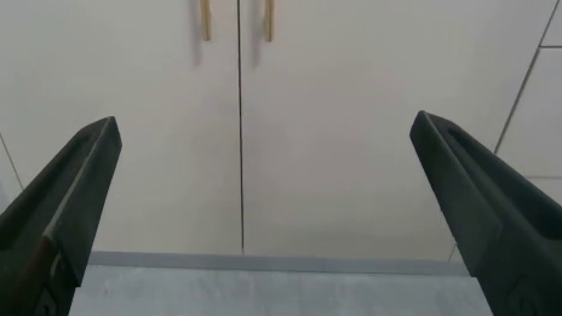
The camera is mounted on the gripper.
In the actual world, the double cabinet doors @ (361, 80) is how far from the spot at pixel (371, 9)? 10.3 cm.
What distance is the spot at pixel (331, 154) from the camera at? 66.9 cm.
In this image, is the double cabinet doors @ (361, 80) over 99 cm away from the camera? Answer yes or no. No.
